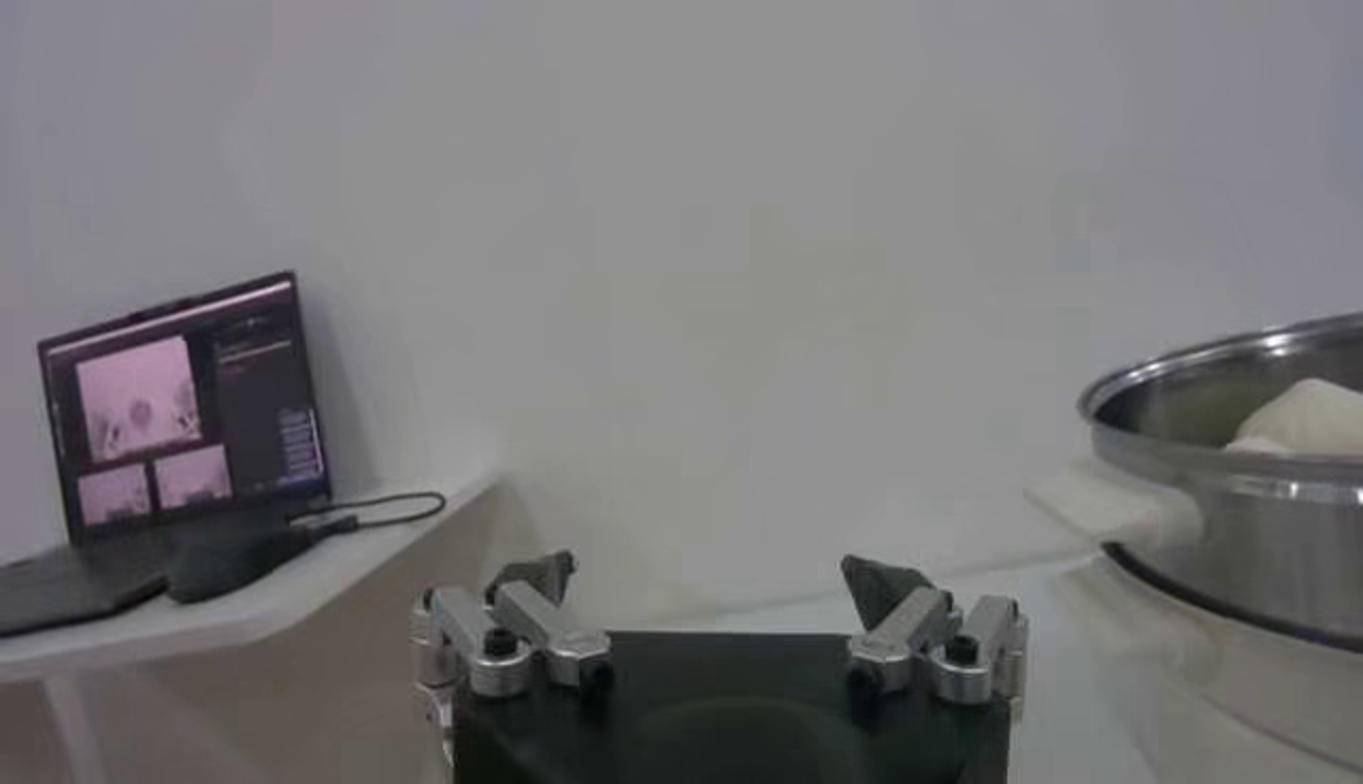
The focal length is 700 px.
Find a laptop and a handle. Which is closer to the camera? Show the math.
Laptop: pixel (177, 384), depth ≈ 79.6 cm
Handle: pixel (1123, 510), depth ≈ 30.5 cm
Comparison: 30.5 < 79.6
Closer: handle
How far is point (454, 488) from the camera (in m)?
0.684
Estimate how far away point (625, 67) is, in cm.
69.5
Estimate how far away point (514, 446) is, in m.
0.764
